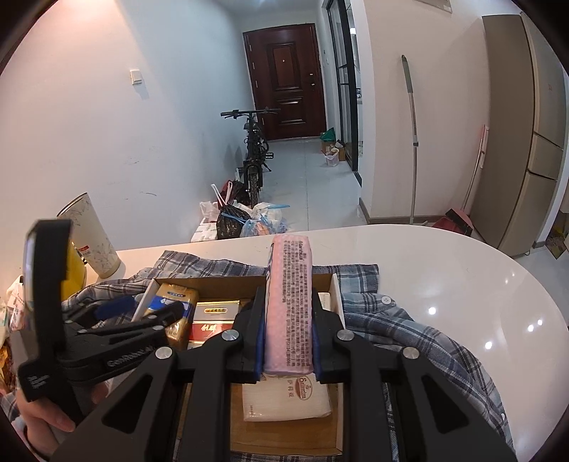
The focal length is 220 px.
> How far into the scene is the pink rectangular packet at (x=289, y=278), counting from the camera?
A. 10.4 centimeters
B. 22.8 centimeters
A
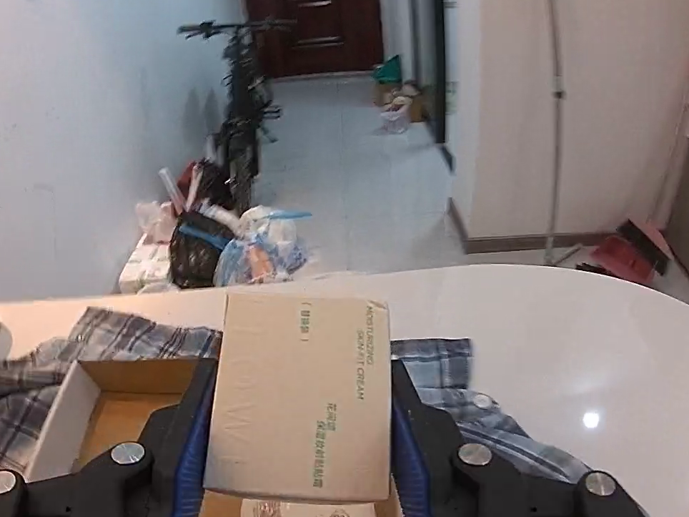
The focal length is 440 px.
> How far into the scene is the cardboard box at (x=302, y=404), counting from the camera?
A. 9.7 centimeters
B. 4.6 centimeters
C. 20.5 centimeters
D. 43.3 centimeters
A
